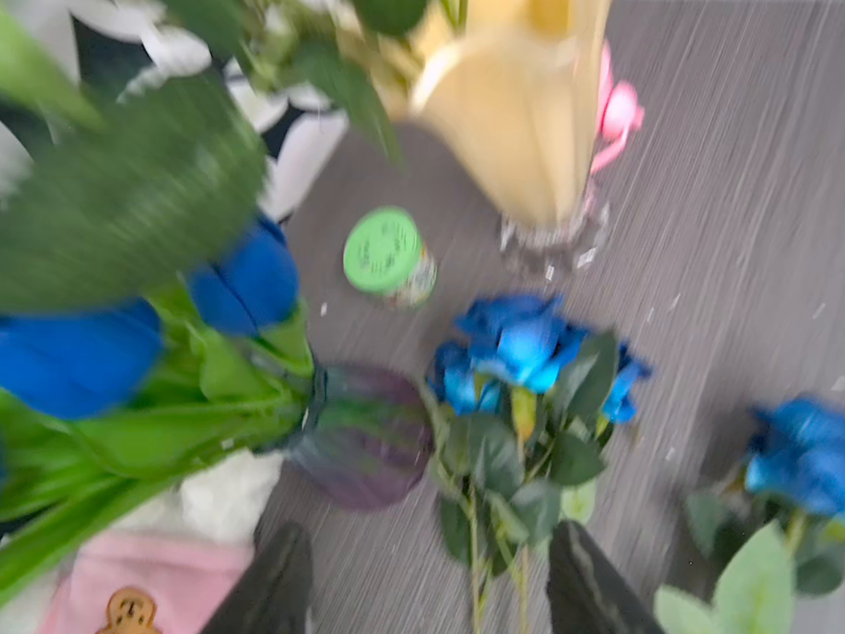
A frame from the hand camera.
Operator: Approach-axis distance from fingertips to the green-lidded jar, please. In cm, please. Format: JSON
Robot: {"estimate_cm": 30.3}
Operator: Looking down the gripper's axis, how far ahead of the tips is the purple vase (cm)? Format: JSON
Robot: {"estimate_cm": 16.6}
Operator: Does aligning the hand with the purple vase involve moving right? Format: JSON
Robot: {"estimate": false}
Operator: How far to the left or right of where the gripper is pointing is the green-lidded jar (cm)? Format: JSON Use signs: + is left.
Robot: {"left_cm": 2.7}
